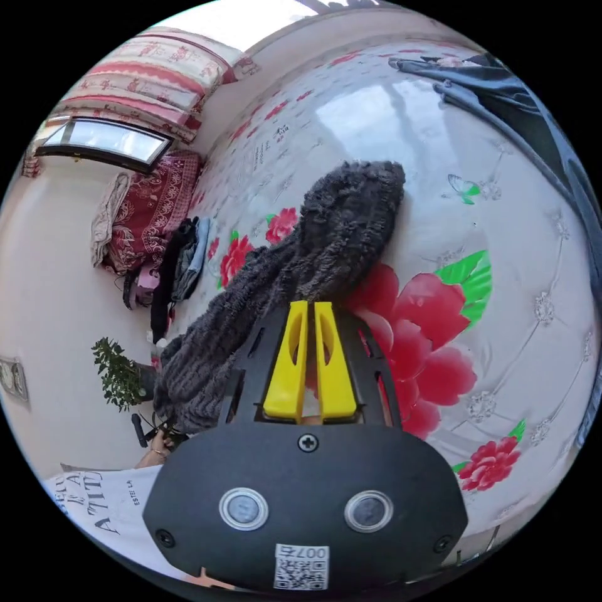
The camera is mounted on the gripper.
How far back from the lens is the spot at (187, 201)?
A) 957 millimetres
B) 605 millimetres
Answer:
A)
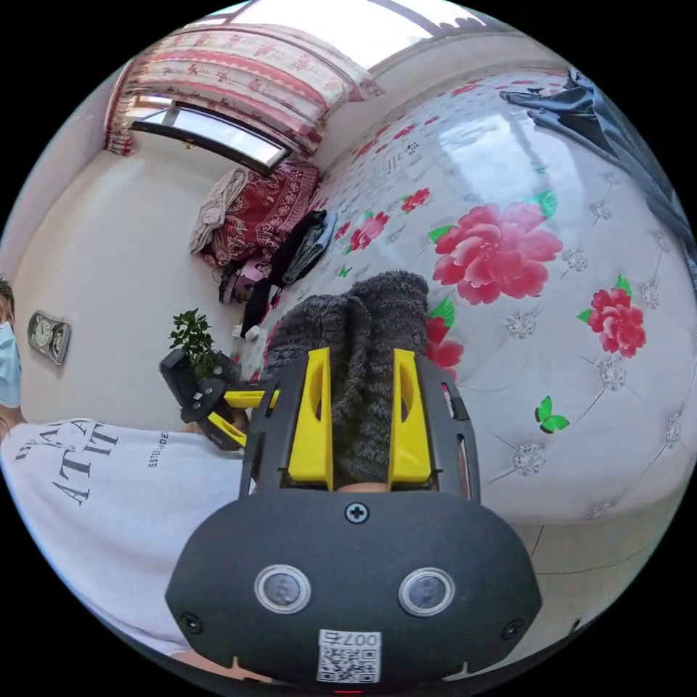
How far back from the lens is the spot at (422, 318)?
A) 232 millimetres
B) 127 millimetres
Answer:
A)
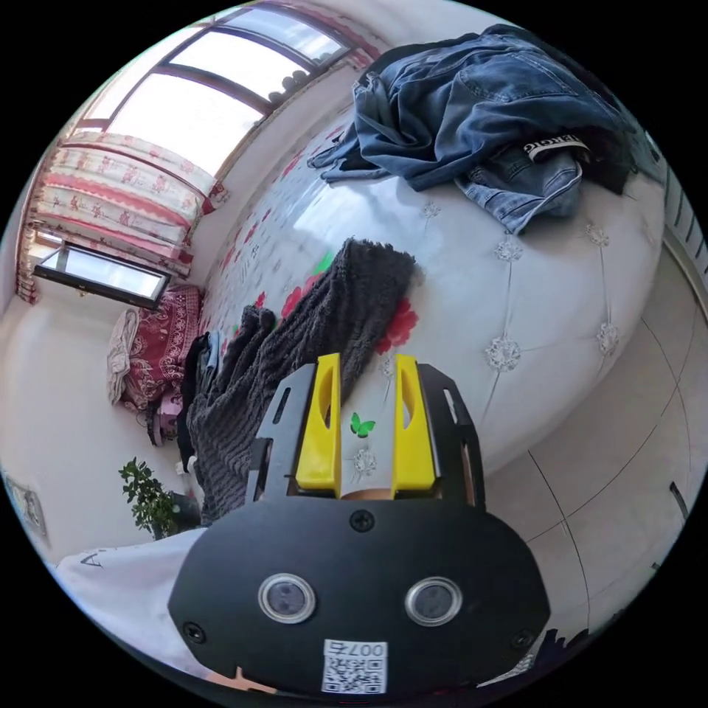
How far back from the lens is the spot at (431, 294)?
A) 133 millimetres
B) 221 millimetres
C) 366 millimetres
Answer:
B)
